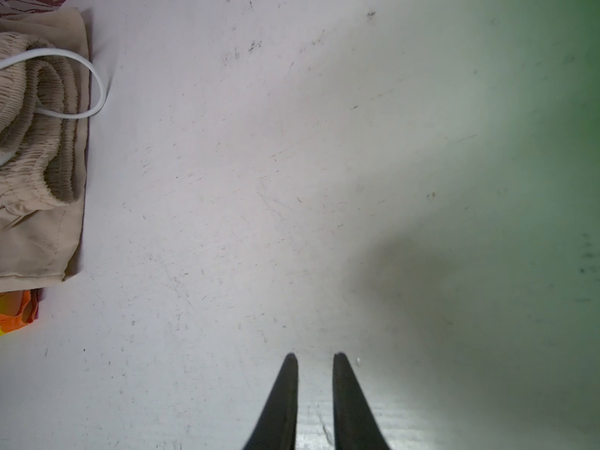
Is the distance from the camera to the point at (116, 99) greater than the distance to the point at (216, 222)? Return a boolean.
True
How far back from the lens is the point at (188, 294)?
18.4 centimeters
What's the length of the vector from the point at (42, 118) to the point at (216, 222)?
22.8 centimeters
